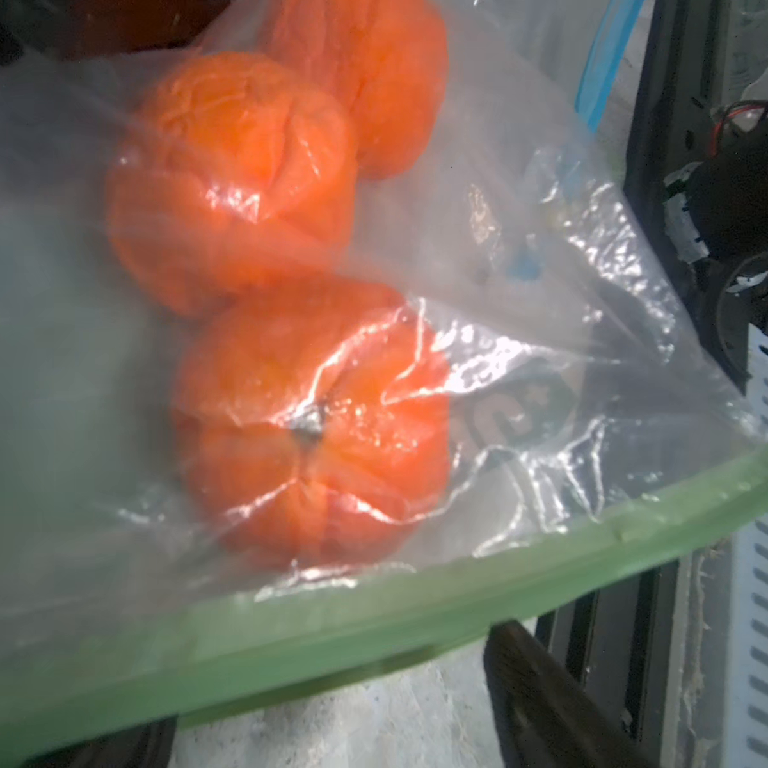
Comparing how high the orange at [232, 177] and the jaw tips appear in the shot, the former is higher.
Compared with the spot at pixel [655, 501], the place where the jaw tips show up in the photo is lower.
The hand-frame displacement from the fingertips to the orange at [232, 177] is 2.2 cm to the left, 8.4 cm up and 4.0 cm forward.
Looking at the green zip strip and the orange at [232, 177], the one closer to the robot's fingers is the green zip strip.
